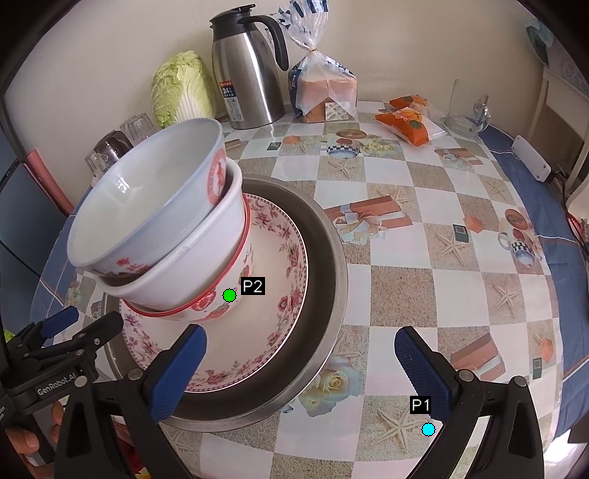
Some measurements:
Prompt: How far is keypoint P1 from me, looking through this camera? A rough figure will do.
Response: Roughly 13 cm from the viewpoint.

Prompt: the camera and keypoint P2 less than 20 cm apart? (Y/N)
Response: Y.

